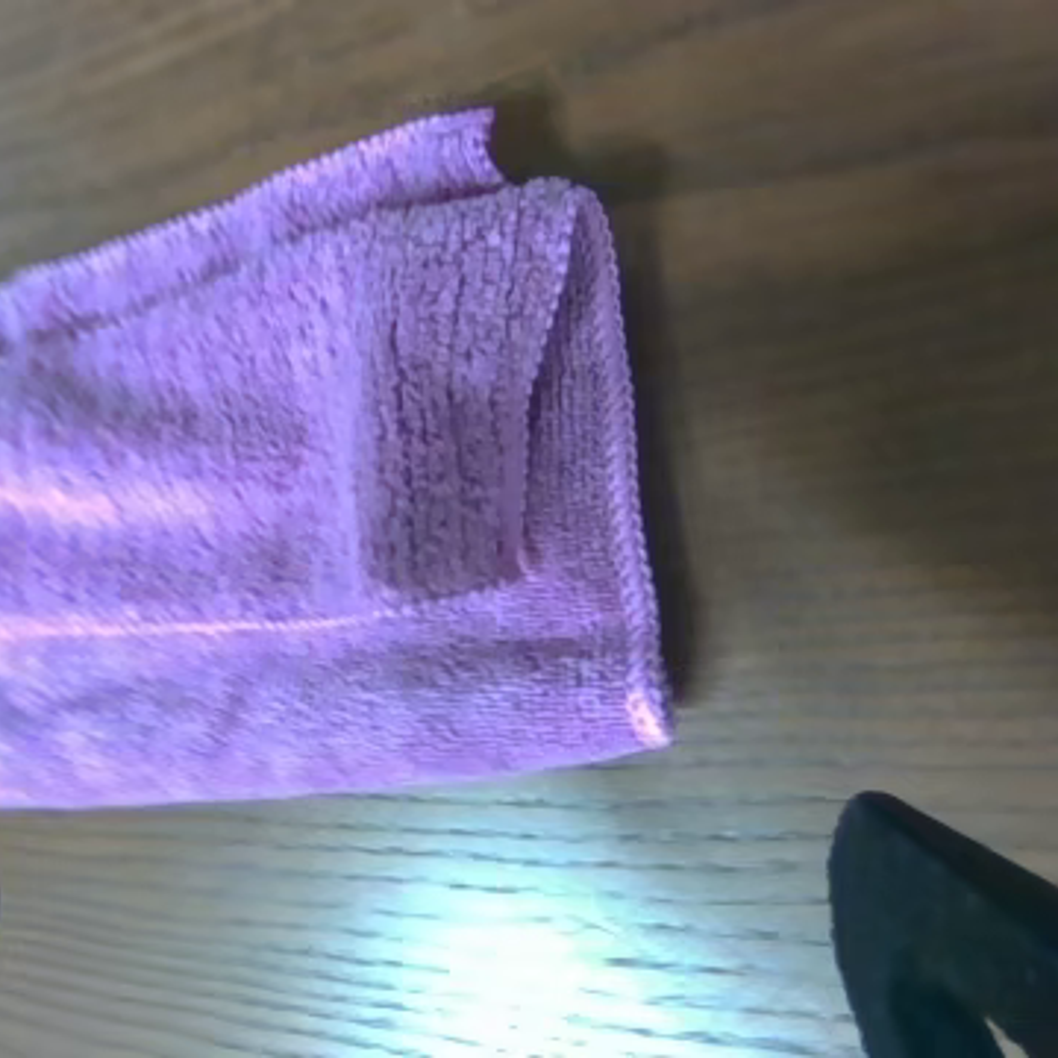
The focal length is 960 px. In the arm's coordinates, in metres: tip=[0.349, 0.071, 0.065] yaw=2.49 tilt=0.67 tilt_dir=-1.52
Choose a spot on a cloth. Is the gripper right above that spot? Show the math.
Cloth: at (163, 539)
Where the gripper would land: (584, 763)
Gap right in the picture ≈ -0.081 m
Gap up in the picture ≈ 0.037 m
Picture right, in the arm's axes = (cos(yaw), sin(yaw)) = (cos(2.49), sin(2.49)) = (-0.795, 0.606)
Picture up, in the arm's axes = (-sin(yaw), cos(yaw)) = (-0.606, -0.795)
Move = gap right × picture right + gap up × picture up = -0.081 × (-0.795, 0.606) + 0.037 × (-0.606, -0.795) = (0.042, -0.079) m
Goal = tip + move = (0.349, 0.071) + (0.042, -0.079) = (0.391, -0.008) m
Distance to move = √(0.042² + (-0.079)²) = 0.089 m
Lined up (within 0.02 m)? 0.089 ≥ 0.02, so no
